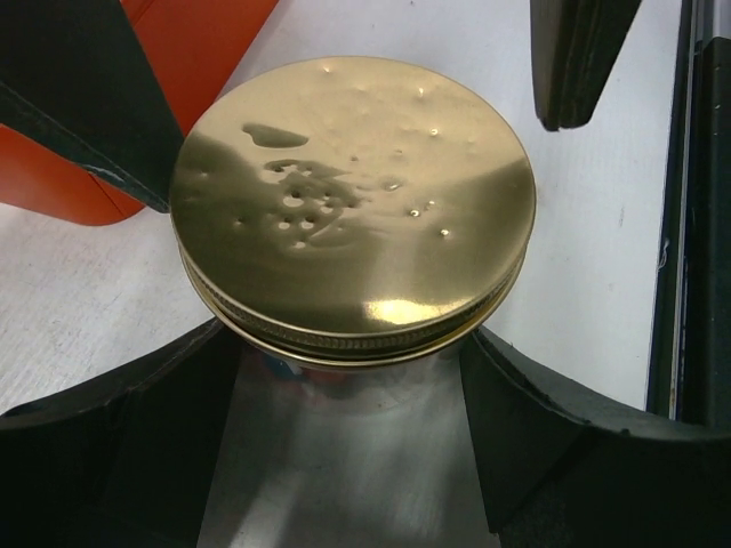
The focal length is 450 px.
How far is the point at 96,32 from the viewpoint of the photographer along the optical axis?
0.304 ft

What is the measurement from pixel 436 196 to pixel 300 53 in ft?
0.513

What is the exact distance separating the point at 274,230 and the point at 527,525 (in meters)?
0.077

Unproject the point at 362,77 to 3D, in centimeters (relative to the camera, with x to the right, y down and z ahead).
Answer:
(0.0, -5.1, 11.4)

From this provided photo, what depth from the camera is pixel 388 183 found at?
3.86 inches

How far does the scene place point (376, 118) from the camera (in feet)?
0.351

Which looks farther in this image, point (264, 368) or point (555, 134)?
point (555, 134)

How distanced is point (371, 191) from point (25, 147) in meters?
0.111

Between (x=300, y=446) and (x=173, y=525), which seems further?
(x=300, y=446)

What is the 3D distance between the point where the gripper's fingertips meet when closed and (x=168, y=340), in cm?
6.1

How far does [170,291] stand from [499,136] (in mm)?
120

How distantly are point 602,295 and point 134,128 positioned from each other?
0.155 meters

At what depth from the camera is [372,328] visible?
8.2 cm

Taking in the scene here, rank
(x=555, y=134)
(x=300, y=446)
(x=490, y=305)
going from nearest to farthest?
(x=490, y=305) → (x=300, y=446) → (x=555, y=134)

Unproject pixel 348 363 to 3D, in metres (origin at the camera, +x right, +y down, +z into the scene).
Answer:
(-0.003, 0.017, 0.089)

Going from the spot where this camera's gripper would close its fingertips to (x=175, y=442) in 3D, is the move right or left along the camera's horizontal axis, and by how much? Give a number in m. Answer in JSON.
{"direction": "left", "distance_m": 0.037}

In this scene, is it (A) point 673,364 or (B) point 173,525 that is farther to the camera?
(A) point 673,364

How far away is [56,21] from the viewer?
0.275 feet

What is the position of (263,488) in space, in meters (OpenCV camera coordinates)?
(-0.029, 0.061, 0.131)

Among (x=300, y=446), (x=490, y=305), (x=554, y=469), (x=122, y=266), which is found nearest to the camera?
(x=554, y=469)

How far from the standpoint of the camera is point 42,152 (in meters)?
0.135

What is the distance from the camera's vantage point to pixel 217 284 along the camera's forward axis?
0.086 meters

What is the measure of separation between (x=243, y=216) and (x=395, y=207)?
32mm

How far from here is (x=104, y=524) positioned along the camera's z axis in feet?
0.246

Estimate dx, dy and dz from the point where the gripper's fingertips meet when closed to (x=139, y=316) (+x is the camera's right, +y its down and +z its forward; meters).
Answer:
(-0.072, -0.004, 0.005)

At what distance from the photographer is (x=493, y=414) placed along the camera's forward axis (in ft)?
0.354

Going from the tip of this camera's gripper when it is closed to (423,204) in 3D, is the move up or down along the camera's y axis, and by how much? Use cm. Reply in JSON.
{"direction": "up", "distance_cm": 3.3}
